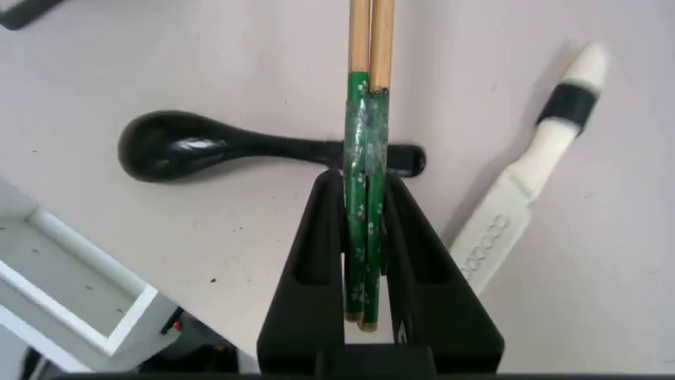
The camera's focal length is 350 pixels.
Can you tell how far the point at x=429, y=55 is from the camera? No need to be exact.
about 22 cm
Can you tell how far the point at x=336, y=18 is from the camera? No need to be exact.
about 22 cm
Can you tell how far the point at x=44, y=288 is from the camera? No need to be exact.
about 46 cm
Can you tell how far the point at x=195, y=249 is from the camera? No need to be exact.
about 18 cm
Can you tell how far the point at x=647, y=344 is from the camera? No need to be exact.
about 19 cm
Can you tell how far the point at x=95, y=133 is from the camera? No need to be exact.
about 20 cm
